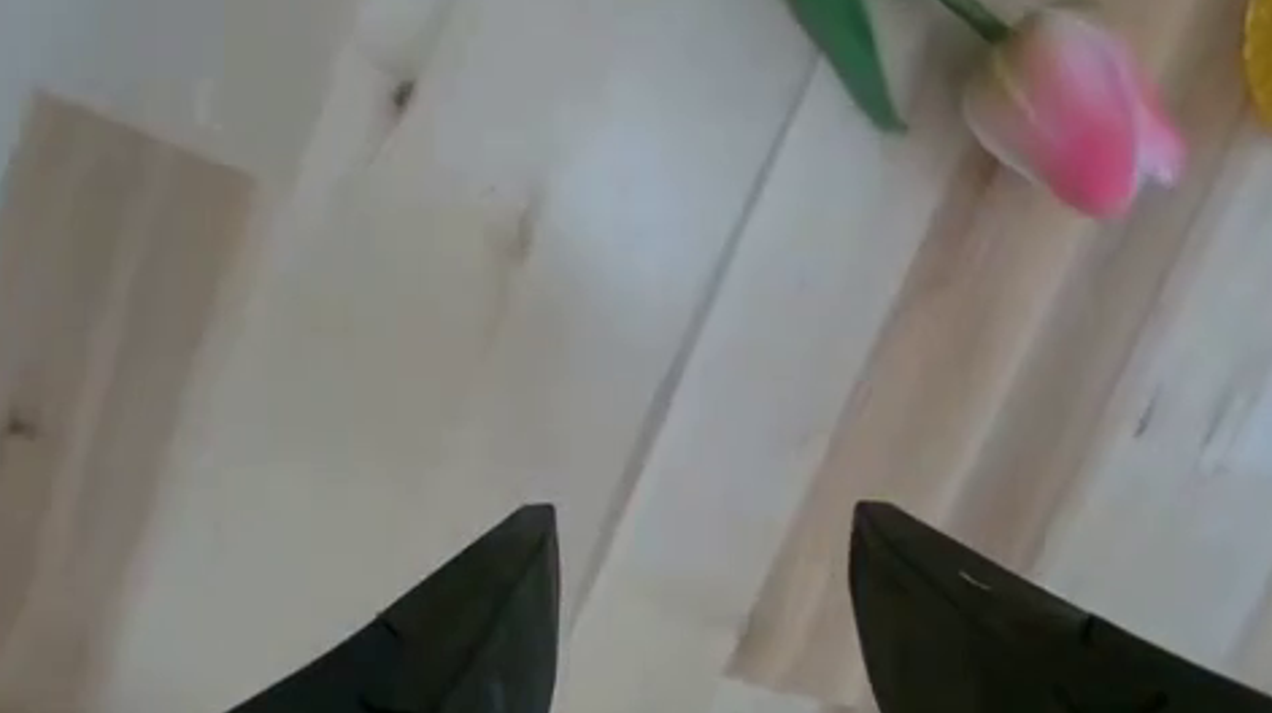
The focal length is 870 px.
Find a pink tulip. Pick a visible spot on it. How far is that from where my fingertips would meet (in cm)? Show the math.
Where the fingertips would meet: pixel (707, 545), depth ≈ 10.9 cm
Pink tulip: pixel (1065, 117), depth ≈ 17.4 cm
Ahead = object depth - fingertip depth = 17.4 - 10.9 = 6.5 cm
Right of the fingertips ≈ 7.8 cm
Down from the fingertips ≈ -7.5 cm
Straight-line distance = √(ahead² + right² + down²) = √(6.5² + 7.8² + (-7.5)²) = 12.6 cm
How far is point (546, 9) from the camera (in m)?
0.168
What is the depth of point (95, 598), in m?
0.168
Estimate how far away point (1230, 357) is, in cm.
24.9
